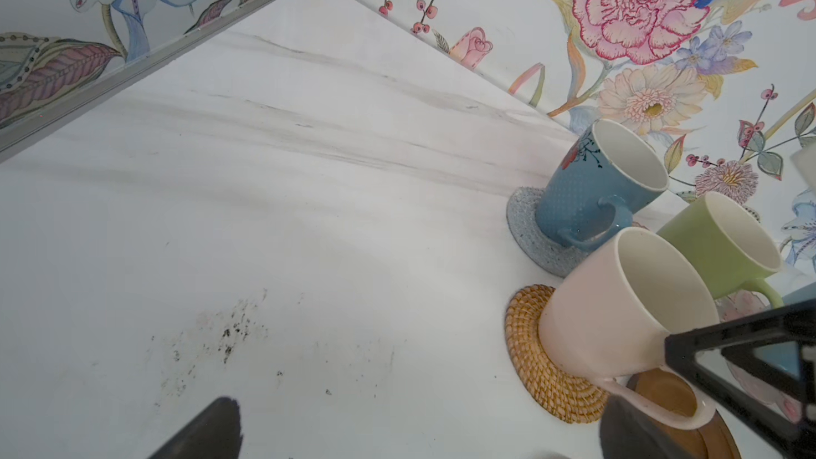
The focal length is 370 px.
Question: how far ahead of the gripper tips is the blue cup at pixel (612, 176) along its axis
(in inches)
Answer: 8.8 in

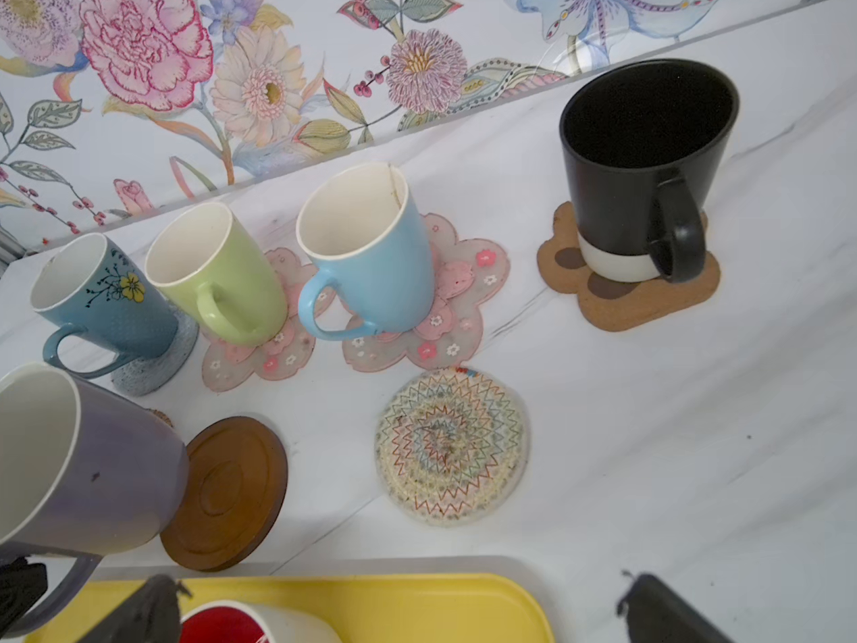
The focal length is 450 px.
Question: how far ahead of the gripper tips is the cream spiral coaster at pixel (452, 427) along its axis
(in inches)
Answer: 7.5 in

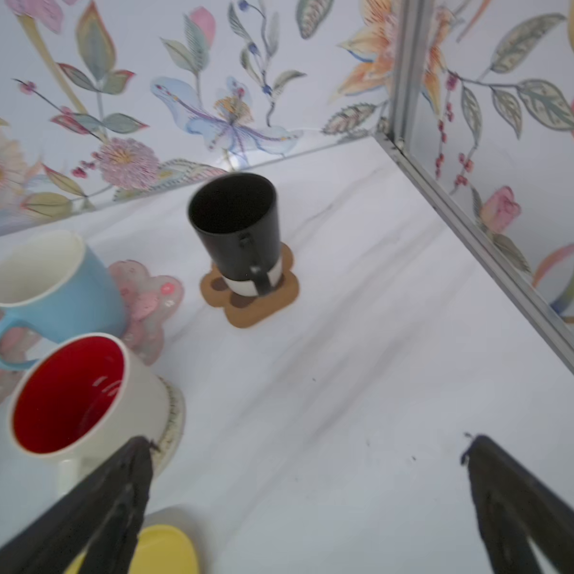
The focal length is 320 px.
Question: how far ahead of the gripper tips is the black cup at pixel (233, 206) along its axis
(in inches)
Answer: 11.2 in

